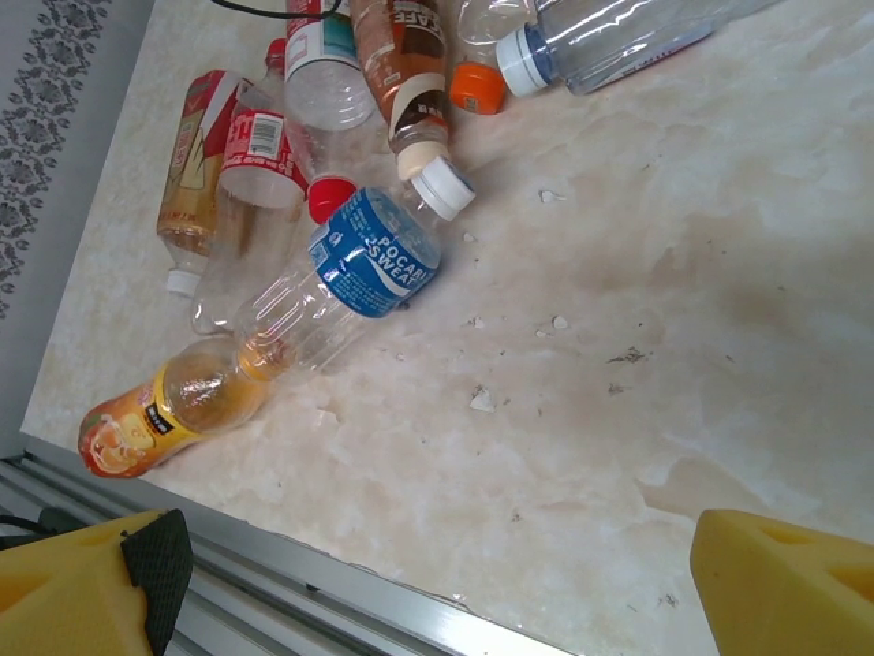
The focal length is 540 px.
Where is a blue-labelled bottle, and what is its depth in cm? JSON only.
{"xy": [365, 260], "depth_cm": 28.0}
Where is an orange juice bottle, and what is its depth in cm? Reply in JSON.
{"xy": [205, 392], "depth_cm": 35.0}
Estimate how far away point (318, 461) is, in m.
0.340
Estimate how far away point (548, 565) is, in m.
0.240
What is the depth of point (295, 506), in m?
0.342
